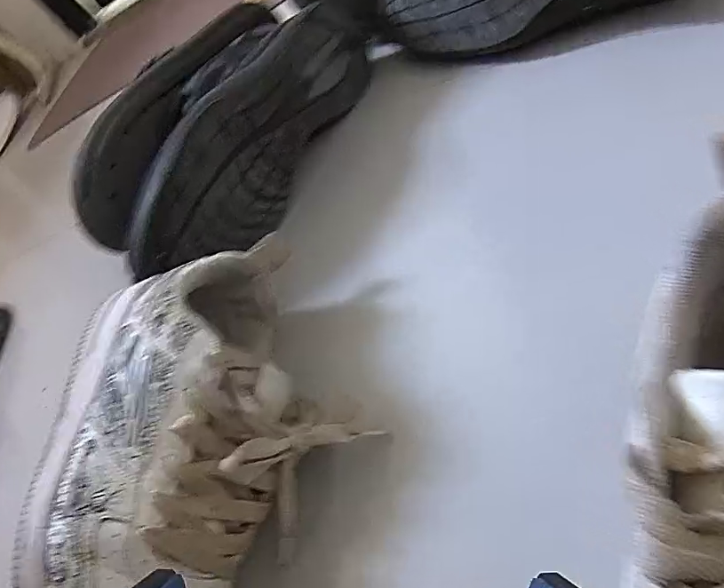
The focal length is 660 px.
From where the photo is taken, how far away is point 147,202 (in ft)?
1.410

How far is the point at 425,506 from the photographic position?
312 millimetres

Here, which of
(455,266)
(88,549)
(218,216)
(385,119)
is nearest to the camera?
(88,549)

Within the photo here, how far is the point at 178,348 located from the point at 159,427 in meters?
0.044

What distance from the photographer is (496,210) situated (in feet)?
1.334

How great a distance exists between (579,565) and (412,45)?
43.3 cm

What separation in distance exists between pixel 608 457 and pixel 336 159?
33.4cm

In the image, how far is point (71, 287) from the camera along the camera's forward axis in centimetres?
64.7

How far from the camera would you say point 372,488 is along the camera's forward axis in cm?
33.4

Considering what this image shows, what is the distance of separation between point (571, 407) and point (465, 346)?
74 mm

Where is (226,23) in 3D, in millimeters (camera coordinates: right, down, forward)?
(-130, -272, 604)

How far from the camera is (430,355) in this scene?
0.365 meters

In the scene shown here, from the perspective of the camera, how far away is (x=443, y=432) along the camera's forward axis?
1.092ft

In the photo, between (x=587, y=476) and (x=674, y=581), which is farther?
(x=587, y=476)

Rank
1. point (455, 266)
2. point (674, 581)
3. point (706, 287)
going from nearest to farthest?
point (674, 581)
point (706, 287)
point (455, 266)

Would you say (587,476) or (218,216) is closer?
(587,476)

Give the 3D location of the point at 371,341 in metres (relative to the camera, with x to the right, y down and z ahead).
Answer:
(0.006, 0.028, 0.393)

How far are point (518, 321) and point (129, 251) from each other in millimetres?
271

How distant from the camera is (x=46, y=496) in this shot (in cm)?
29.5

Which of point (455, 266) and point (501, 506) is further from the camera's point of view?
point (455, 266)

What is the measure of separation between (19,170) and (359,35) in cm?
74.7

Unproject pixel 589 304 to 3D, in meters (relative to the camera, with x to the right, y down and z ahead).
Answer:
(0.119, 0.002, 0.333)

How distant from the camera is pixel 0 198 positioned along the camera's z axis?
1.002 m
